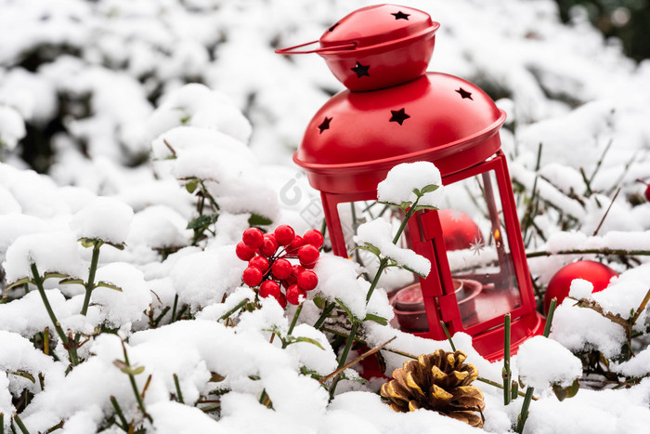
**The red lantern at (x=435, y=138) closer than the lantern glass panel at (x=479, y=249)? Answer yes or no.**
yes

**Check whether the distance from the camera to the lantern domed top at (x=399, y=132) exceeds 1 m. Answer yes or no.**
no

**Using depth, how far is the lantern glass panel at (x=479, y=249) from the red lantern at (x=435, y=138)?**
roughly 0.107 m

**What's the camera's distance to the red ornament ball at (x=577, y=272)?**
roughly 0.514 m

**What distance is the pine cone at (x=436, y=387) from the camera at?**
roughly 0.415 m

**How far does point (x=384, y=145) lie from the point of view of this shot?**
roughly 0.459 m

**How far does the lantern domed top at (x=399, y=132) sit from the pine cone at (x=436, y=387)?**
roughly 0.139 m

